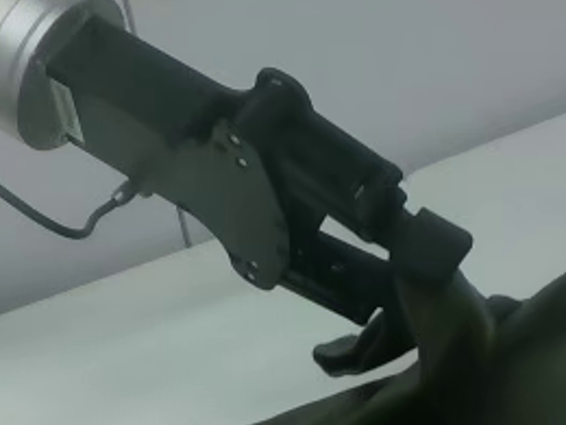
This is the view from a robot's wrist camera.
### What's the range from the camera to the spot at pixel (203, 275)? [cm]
It's roughly 82.8 centimetres from the lens.

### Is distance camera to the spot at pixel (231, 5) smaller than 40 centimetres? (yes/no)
No.

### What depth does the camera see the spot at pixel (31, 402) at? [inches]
Approximately 26.6 inches.

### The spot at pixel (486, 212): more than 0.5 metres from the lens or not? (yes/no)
Yes.

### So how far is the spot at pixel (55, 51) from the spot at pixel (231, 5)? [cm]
I'd say 46.6 centimetres.

